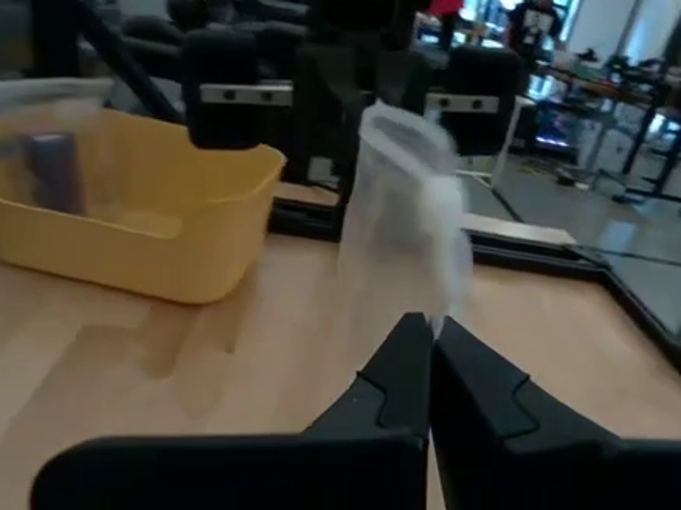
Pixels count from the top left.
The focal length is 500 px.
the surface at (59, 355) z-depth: 40.4 cm
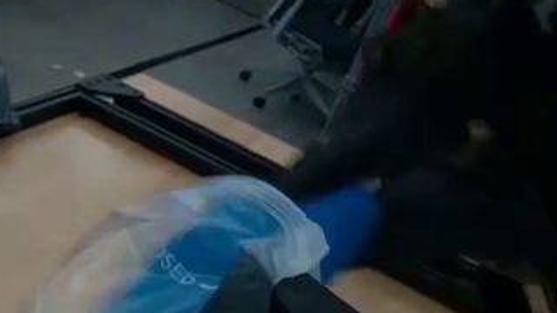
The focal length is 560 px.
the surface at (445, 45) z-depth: 16.4 cm
